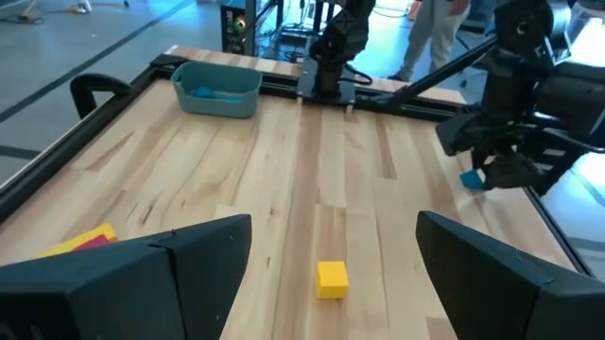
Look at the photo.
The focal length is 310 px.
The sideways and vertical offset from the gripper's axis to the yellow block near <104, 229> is 0.24 m to the left and 0.12 m down.
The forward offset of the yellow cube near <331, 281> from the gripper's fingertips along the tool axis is 0.17 m.
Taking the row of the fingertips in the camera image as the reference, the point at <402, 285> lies below it.
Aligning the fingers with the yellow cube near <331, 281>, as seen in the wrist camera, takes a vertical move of 0.16 m down.
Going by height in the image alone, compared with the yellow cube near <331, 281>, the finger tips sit higher.
